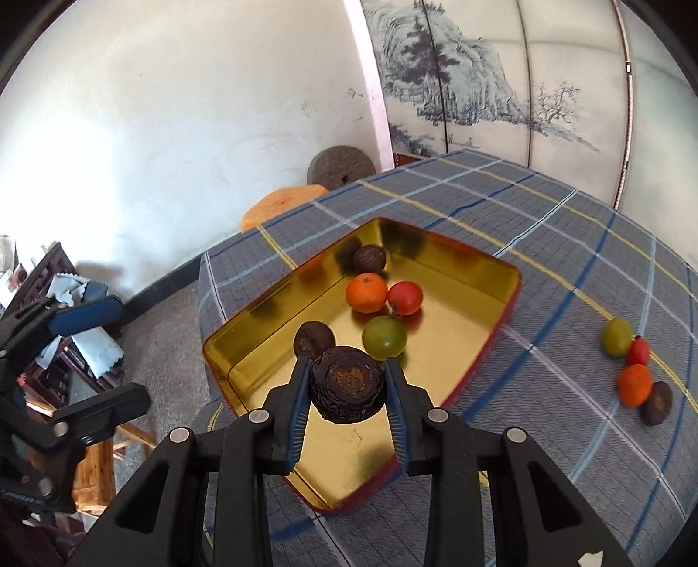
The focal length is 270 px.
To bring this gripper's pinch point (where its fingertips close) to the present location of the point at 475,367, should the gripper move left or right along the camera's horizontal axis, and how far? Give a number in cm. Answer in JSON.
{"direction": "right", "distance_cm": 8.0}

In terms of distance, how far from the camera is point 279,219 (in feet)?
1.52

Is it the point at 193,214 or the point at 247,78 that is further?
the point at 193,214

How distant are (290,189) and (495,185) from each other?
82.0 cm

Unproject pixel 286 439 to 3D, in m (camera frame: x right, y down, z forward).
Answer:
(-0.018, 0.043, 0.071)

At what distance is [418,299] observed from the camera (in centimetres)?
23.5

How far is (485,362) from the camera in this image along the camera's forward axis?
0.652 feet

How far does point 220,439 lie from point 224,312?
264 millimetres

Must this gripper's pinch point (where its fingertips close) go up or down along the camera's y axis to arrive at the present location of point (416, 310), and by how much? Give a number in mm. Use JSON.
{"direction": "up", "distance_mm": 24}

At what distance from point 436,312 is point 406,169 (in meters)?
0.41

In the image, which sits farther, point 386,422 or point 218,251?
point 218,251

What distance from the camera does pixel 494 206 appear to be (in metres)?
0.37

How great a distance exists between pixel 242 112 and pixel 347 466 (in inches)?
64.27

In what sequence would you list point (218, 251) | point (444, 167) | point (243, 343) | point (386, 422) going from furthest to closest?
point (444, 167) → point (218, 251) → point (243, 343) → point (386, 422)

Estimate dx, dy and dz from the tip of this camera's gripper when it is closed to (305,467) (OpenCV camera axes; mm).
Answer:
(-33, 89, 38)

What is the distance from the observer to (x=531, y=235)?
0.30m

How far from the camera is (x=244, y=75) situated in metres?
1.03

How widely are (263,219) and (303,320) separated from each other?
0.69 meters

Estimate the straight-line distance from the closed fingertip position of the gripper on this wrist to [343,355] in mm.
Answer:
20

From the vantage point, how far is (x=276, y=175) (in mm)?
1494

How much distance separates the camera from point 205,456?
0.201 feet

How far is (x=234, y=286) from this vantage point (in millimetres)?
341

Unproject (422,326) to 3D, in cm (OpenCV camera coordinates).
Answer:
(6.8, 2.8, 23.8)

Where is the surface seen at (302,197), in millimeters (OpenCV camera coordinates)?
(-166, -362, 931)

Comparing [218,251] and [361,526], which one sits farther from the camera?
[218,251]

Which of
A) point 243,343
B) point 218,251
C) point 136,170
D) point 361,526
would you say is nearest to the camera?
point 361,526

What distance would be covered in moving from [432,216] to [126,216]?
1.66 m
